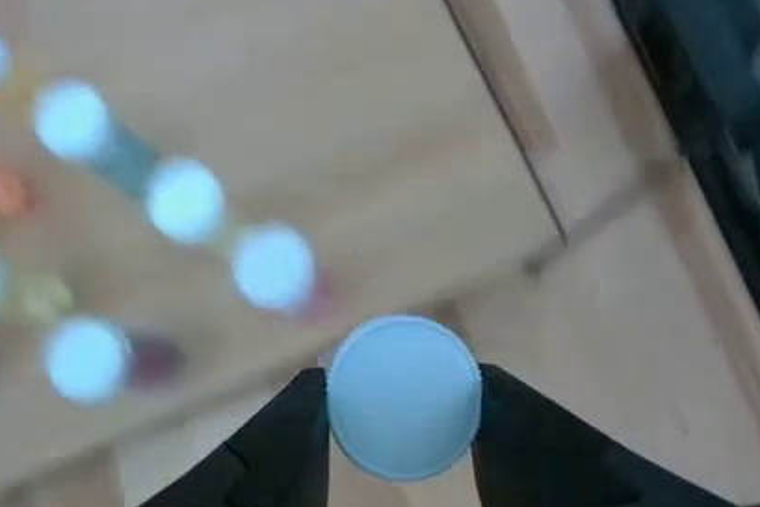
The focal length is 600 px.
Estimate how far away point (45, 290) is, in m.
0.26
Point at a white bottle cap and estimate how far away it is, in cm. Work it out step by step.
Location: (406, 394)
Edges: (405, 316), (405, 480)
Apparent size = 480 − 316 = 164 px
Physical size ≈ 2.6 cm
Distance from the camera = focal length × physical size / apparent size = 600 × 2.6 / 164 = 9.5 cm
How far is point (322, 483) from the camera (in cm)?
9.4
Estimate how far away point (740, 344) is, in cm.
27.8
